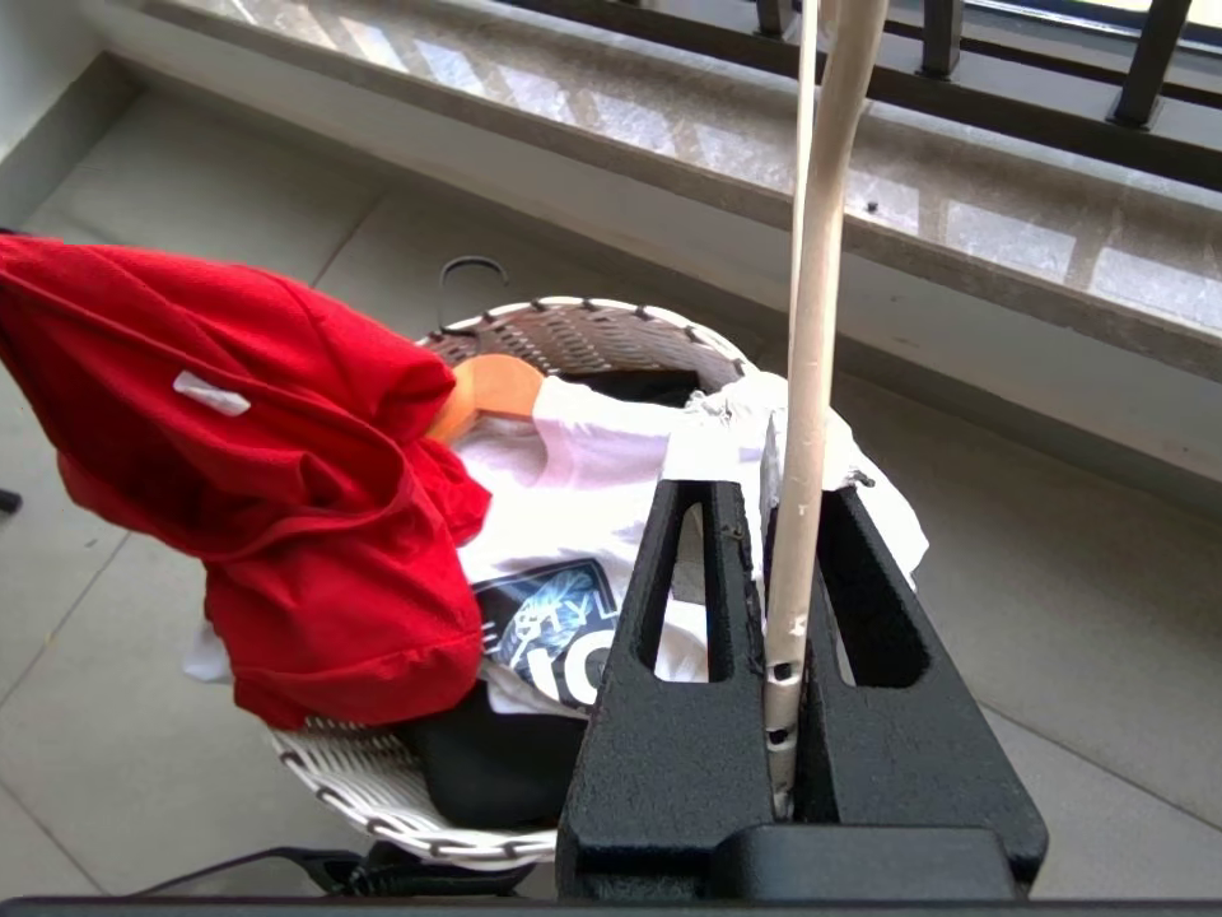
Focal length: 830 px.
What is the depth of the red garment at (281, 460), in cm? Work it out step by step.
Physical span ≈ 27.2 cm
Endpoints: (110, 246), (466, 691)
Span in pixels = √((466 - 110)² + (691 - 246)²) = 570 px
Depth = focal length × physical span / span in pixels = 830 × 27.2 / 570 = 39.6 cm
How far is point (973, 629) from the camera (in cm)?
72.7
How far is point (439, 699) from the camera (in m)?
0.454
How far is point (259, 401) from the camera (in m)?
0.391
